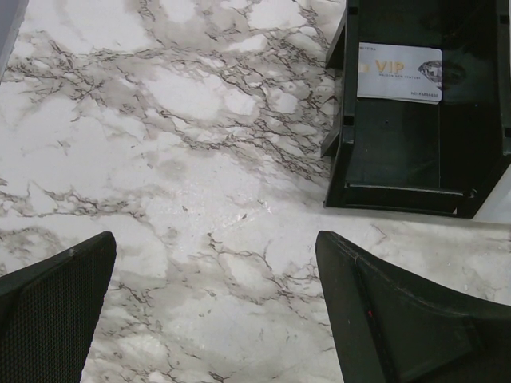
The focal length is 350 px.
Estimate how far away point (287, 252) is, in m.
0.311
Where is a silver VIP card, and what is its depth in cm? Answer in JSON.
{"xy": [399, 69], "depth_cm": 32.8}
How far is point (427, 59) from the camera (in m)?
0.329
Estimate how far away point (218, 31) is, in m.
0.352
